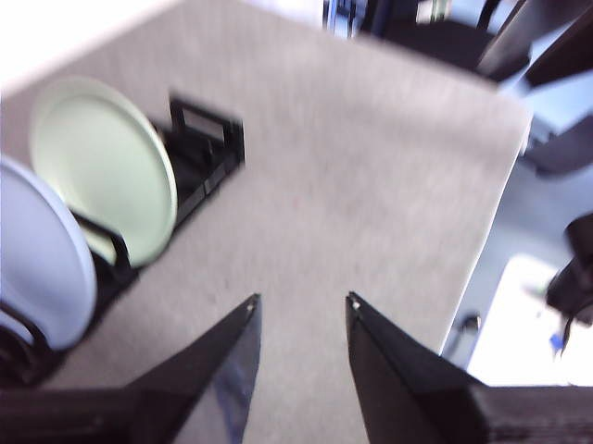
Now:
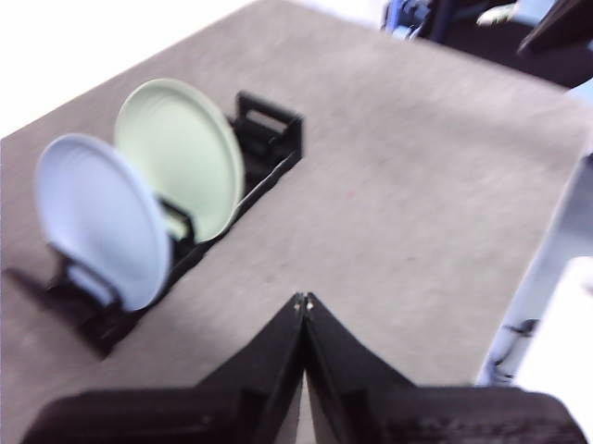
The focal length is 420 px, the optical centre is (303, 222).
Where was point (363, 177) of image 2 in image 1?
[307, 183]
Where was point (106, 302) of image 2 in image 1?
[25, 340]
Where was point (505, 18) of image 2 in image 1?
[442, 16]
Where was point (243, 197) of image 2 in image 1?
[180, 211]
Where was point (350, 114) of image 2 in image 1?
[292, 116]
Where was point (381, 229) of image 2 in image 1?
[327, 239]
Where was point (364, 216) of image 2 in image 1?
[309, 226]
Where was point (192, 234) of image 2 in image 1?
[123, 256]
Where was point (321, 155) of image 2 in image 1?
[263, 162]
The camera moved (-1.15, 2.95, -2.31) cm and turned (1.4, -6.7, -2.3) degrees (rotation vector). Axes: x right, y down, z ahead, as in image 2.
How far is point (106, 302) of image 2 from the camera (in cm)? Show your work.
Same point in image 1: (25, 340)
Lens distortion: small
With the camera's turn undone = (25, 340) rotated by (-1.4, 6.7, 2.3) degrees = (85, 333)
Disparity in y = 333 - 302 = 31 px
Pixels from centre = 333 - 222 = 111 px
Depth = (focal length * move down - pixels from centre * move ahead) / disparity = (420 * 2.95 - 111 * (-2.31)) / 31 = (1239 - (-256.41)) / 31 = 1495.41 / 31 = 48.2 cm
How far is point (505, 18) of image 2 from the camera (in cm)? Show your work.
Same point in image 1: (442, 16)
Lens distortion: small
With the camera's turn undone = (442, 16) rotated by (-1.4, 6.7, 2.3) degrees = (505, 26)
Disparity in y = 26 - 18 = 8 px, too small to triangulate
Depth: about 164.6 cm
